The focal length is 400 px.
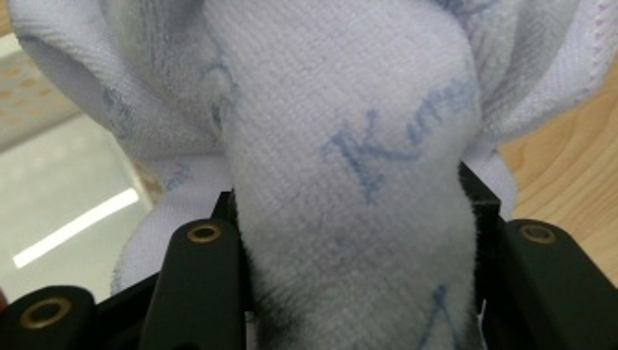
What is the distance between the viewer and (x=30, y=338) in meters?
0.054

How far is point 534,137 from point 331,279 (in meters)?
0.300

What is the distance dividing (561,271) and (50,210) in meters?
0.301

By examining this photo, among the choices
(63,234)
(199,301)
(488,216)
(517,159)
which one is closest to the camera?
(199,301)

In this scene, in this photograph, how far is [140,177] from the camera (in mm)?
278

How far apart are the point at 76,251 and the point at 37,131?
0.088 meters

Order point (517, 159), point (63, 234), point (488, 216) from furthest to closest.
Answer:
point (517, 159) → point (63, 234) → point (488, 216)

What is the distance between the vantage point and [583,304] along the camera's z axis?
56 millimetres

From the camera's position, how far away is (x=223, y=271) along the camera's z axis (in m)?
0.067

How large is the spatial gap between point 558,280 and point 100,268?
28.1 cm

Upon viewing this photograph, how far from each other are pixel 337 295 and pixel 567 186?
31.0cm

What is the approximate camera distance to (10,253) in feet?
0.874

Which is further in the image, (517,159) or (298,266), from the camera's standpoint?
(517,159)

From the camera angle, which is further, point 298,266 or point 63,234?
point 63,234

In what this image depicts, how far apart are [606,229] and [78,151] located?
0.398 metres

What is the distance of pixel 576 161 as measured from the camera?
31.3cm

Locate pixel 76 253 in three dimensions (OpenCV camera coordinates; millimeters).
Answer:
(-159, 53, 271)

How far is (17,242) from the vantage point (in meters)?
0.267

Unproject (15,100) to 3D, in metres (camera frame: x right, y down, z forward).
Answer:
(-0.176, -0.045, 0.235)

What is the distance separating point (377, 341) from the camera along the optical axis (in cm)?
7.0

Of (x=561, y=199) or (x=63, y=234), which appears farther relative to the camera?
(x=561, y=199)

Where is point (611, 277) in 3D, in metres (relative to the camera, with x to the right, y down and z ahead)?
(0.232, 0.078, 0.308)

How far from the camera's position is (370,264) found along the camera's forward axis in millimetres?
68
